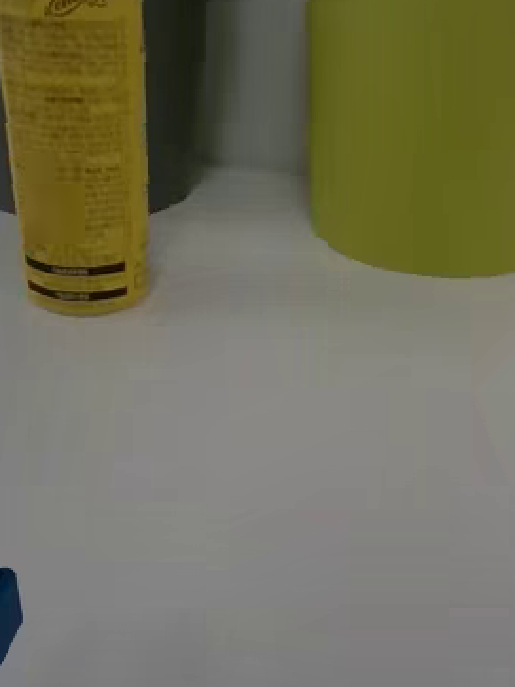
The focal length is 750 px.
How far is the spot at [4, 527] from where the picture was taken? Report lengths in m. about 0.250 m
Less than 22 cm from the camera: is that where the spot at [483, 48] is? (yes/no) no
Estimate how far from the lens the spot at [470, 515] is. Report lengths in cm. about 26.4 cm
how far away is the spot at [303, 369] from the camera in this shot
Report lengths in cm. about 34.7 cm
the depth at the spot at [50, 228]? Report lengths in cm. about 35.5 cm
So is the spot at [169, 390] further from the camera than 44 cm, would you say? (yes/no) no
